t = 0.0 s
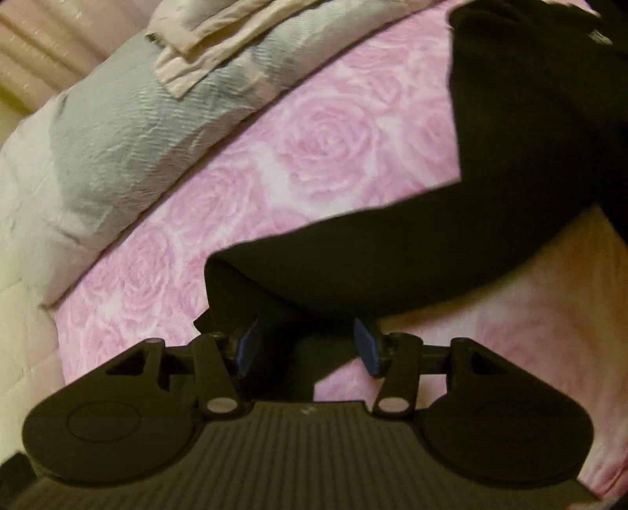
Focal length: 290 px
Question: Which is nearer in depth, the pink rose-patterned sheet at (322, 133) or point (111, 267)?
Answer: The pink rose-patterned sheet at (322, 133)

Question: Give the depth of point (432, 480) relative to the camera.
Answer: ~1.6 inches

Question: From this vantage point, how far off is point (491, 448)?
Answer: ~1.7 inches

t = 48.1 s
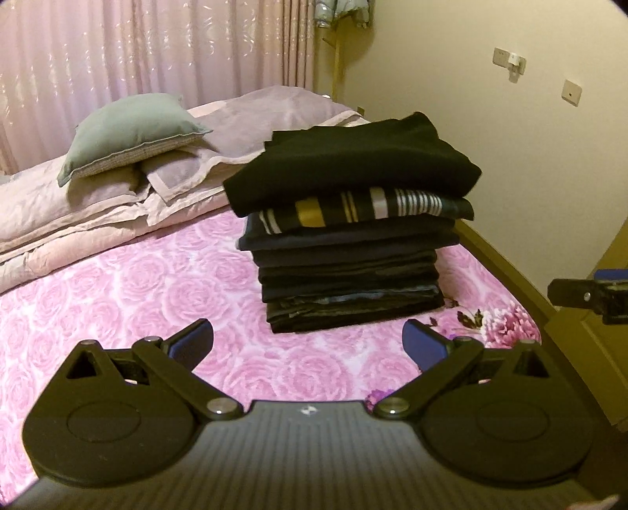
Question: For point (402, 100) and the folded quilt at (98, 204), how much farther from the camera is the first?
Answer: ~41.4 inches

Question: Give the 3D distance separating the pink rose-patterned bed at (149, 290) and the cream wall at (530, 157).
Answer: ~64.0 inches

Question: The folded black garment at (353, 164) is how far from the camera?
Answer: ~14.4 inches

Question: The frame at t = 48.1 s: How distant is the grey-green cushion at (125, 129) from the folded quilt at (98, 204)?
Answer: ~8.0 inches

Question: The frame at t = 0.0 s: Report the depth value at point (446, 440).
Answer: ~2.0 inches

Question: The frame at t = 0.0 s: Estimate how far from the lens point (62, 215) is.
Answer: ~13.6 inches

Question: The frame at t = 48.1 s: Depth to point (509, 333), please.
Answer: ~20.7 inches

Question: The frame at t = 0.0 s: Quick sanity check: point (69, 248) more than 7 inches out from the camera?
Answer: Yes

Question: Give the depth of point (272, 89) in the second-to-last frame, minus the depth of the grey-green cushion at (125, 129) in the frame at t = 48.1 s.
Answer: -9.6 inches

